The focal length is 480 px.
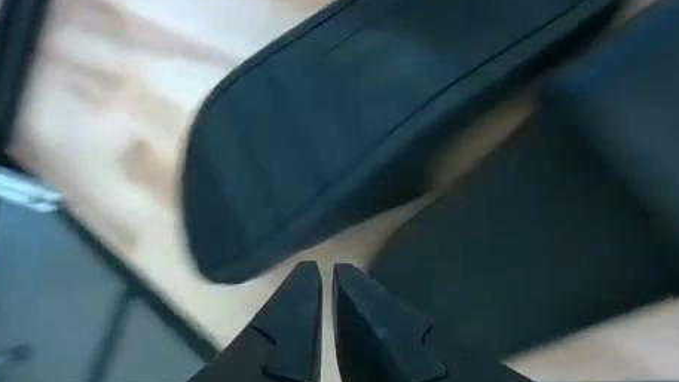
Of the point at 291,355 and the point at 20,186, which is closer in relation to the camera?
the point at 291,355

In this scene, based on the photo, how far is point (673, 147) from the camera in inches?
6.29

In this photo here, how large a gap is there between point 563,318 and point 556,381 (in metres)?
0.041

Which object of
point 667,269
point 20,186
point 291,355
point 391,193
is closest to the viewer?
point 291,355

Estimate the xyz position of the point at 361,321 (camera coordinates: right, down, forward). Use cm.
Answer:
(0.4, 2.2, 8.4)

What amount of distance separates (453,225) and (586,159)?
61 millimetres

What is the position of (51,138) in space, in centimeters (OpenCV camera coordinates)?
(-28.8, -5.2, 46.0)

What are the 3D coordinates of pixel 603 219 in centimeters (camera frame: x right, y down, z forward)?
(10.5, 1.2, 20.5)

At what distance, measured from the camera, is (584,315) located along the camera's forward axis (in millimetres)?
209

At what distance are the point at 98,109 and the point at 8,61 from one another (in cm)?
15.7

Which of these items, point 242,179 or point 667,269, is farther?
point 242,179

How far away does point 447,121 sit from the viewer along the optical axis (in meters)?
0.206

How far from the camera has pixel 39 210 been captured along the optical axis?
0.449 metres

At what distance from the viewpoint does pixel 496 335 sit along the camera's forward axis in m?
0.225

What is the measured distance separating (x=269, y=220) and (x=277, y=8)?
168mm

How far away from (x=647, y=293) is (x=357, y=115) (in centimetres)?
13.4

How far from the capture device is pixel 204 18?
1.180 feet

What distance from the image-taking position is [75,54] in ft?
1.459

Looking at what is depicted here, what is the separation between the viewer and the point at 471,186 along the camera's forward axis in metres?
0.233

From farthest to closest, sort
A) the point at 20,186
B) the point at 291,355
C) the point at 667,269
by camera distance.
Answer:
1. the point at 20,186
2. the point at 667,269
3. the point at 291,355

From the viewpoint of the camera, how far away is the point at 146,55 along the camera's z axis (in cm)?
39.2

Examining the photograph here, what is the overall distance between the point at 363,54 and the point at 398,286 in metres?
0.114
